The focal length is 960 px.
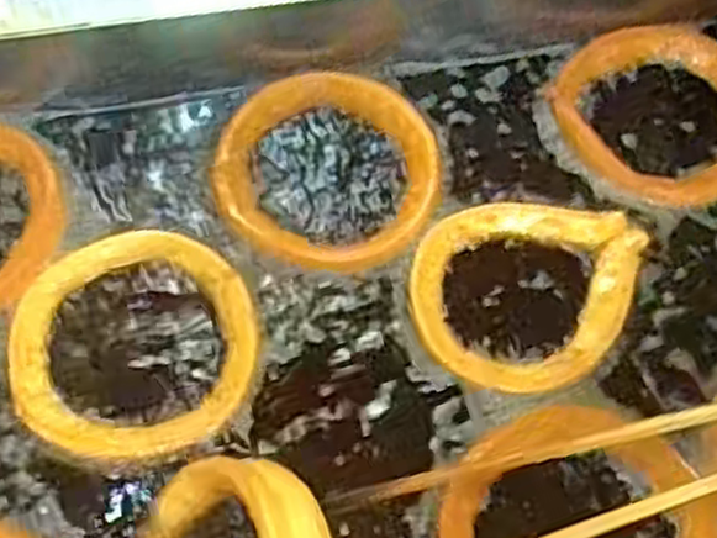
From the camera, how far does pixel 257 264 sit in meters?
0.68

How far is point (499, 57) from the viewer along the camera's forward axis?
2.615 ft

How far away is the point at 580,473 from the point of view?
60.2 cm

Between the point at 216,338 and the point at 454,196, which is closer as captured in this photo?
the point at 216,338

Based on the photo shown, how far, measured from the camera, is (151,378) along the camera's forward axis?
63.2cm

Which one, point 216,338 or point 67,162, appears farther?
point 67,162

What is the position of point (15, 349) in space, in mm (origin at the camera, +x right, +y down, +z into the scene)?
(-230, 54, 637)

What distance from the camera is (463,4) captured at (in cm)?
82.1

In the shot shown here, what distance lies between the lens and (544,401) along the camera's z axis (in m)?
0.63

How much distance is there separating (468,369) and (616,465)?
11.1cm

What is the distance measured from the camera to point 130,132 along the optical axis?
2.395 feet

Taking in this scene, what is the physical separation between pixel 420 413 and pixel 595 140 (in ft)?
0.91

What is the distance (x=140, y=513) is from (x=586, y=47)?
19.64 inches

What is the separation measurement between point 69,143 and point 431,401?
33.7 centimetres

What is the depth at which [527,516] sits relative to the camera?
1.939 ft

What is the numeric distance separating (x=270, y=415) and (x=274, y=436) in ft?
0.05

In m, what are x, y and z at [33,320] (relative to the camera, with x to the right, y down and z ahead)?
(-0.222, 0.035, 0.650)

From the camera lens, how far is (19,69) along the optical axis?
74.2cm

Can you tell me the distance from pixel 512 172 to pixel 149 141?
0.28 m

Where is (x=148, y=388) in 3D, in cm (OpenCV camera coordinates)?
(-13.8, 7.8, 62.9)
